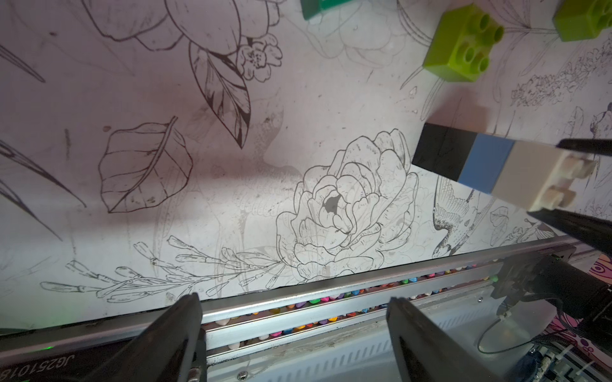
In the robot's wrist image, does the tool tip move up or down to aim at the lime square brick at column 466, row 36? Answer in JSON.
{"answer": "up"}
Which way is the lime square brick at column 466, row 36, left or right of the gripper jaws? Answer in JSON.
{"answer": "right"}
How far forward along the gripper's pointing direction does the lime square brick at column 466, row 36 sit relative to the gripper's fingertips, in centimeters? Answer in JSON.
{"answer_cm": 9.1}
